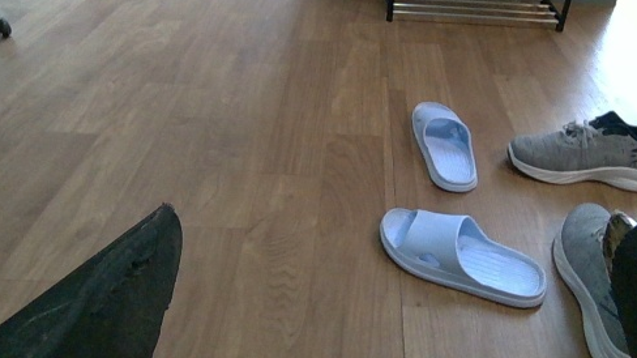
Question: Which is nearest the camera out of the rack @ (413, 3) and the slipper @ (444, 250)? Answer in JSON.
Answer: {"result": "slipper"}

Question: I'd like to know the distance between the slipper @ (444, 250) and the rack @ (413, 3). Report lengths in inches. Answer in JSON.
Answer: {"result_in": 42.5}

